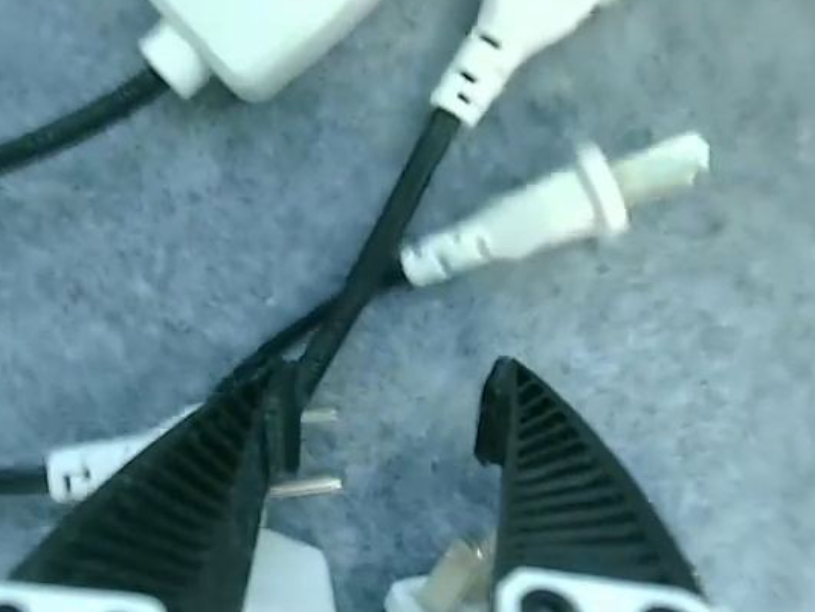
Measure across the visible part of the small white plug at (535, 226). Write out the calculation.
Real size ≈ 5.4 cm
Endpoints: (439, 281), (698, 134)
Apparent size = sqrt((698 - 439)^2 + (281 - 134)^2) = 298 px
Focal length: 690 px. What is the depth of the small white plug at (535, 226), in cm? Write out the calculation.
Depth = focal length * real size / apparent size = 690 * 5.4 / 298 = 12.5 cm
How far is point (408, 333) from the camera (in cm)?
13.7
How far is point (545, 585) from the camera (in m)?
0.08
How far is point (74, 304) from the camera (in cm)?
13.9
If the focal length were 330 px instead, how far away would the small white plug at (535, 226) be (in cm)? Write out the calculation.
Depth = focal length * real size / apparent size = 330 * 5.4 / 298 = 6.0 cm
